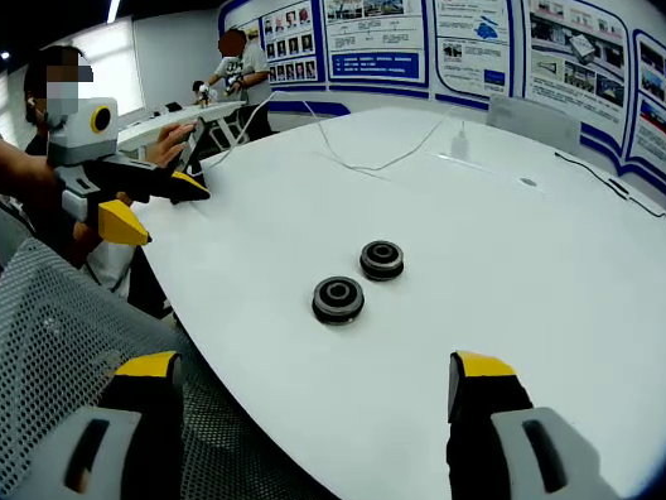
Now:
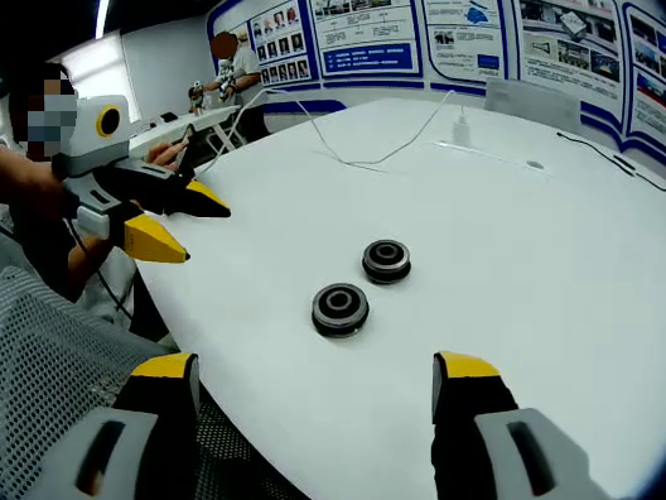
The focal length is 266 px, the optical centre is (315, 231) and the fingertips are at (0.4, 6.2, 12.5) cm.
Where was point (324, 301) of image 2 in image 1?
[325, 290]
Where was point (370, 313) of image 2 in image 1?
[365, 305]
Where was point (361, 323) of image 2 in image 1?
[356, 313]
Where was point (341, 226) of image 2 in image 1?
[340, 225]
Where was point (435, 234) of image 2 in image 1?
[429, 239]
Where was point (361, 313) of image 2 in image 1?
[357, 304]
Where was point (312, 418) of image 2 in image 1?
[309, 397]
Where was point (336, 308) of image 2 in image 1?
[335, 298]
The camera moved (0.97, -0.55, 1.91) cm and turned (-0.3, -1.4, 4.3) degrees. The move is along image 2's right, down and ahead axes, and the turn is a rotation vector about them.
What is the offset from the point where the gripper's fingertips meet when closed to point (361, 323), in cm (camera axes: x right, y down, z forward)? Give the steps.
Same point in image 1: (356, 313)
Lens distortion: too large to triangulate
Depth by eye ≈ 18.8 cm
Right of the camera ≈ 3.4 cm
Down from the camera ≈ 6.9 cm
From the fingertips = (right, down, depth) - fingertips = (3.4, 6.9, 18.8) - (0.4, 6.2, 12.5) = (3.0, 0.7, 6.3) cm
Is that point where the fingertips would close? no
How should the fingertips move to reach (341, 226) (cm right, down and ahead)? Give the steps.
Same point in image 1: (340, 225)
Lens distortion: small
With the camera's turn undone = (340, 225) rotated by (0.3, 1.4, -4.3) degrees = (346, 221)
Disparity in x = 346 - 341 = 5 px, too small to triangulate
Depth by eye ≈ 31.0 cm
Right of the camera = (x - centre x) * depth / focal length = (341 - 315) * 31.0 / 266 = 3.0 cm
Down from the camera = (y - centre y) * depth / focal length = (226 - 231) * 31.0 / 266 = -0.6 cm
From the fingertips = (right, down, depth) - fingertips = (3.0, -0.6, 31.0) - (0.4, 6.2, 12.5) = (2.6, -6.8, 18.5) cm
Is that point where the fingertips would close? no
